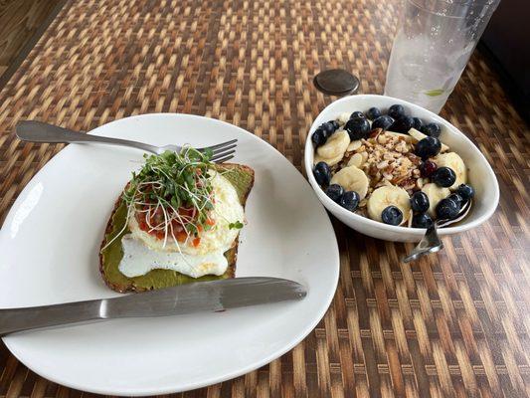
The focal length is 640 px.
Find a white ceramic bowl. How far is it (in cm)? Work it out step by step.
Pixel: (446, 136)
Opposite edges: (307, 138), (498, 198)
Size in the image = √((498 - 307)² + (198 - 138)²) = 200 px
Real size ≈ 16.1 cm
Depth = focal length · real size / size in the image = 640 · 16.1 / 200 = 51.5 cm
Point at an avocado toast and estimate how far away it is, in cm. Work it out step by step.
Pixel: (165, 275)
Opposite edges: (103, 277), (253, 183)
Size in the image = √((253 - 103)² + (277 - 183)²) = 177 px
Real size ≈ 13.4 cm
Depth = focal length · real size / size in the image = 640 · 13.4 / 177 = 48.5 cm
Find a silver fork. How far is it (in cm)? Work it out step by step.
Pixel: (77, 136)
Opposite edges: (15, 128), (234, 152)
Size in the image = √((234 - 15)² + (152 - 128)²) = 220 px
Real size ≈ 19.3 cm
Depth = focal length · real size / size in the image = 640 · 19.3 / 220 = 56.1 cm
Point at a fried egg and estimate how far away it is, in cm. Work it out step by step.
Pixel: (186, 252)
Opposite edges: (120, 271), (244, 214)
Size in the image = √((244 - 120)² + (271 - 214)²) = 136 px
Real size ≈ 10.3 cm
Depth = focal length · real size / size in the image = 640 · 10.3 / 136 = 48.5 cm
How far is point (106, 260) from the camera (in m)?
0.48
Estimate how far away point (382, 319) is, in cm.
47.5
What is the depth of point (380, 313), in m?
0.48
